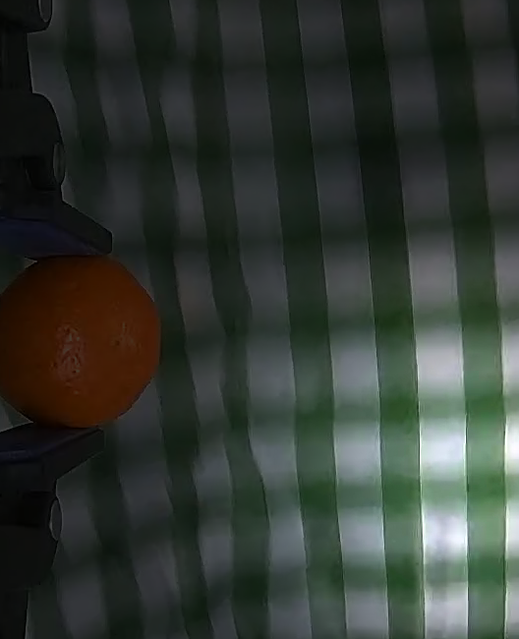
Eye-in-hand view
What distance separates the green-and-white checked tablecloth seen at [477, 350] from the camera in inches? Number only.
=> 19.0
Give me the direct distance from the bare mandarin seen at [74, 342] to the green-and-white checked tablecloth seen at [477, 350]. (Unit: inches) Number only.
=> 15.7
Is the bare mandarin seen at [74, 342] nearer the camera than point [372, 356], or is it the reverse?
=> bare mandarin seen at [74, 342]
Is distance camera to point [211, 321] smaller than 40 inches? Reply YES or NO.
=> YES.
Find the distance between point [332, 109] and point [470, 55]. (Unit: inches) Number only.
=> 4.2
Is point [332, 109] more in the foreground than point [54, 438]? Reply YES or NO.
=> NO.
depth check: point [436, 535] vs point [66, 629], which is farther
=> point [436, 535]
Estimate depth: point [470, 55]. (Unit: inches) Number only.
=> 18.8
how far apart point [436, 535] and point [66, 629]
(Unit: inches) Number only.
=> 10.2
